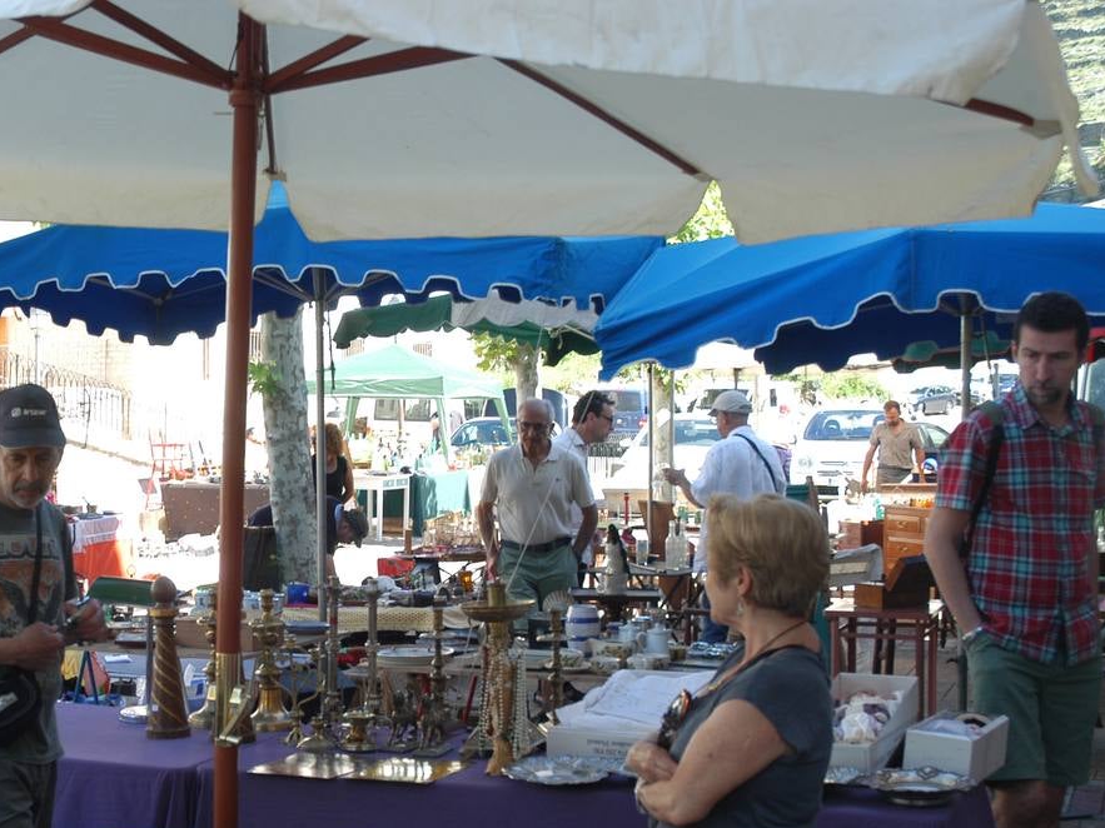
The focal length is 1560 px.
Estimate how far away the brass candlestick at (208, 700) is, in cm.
463.3
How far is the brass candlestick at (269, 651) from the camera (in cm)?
429.3
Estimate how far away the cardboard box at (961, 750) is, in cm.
375.8
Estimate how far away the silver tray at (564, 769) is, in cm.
385.2
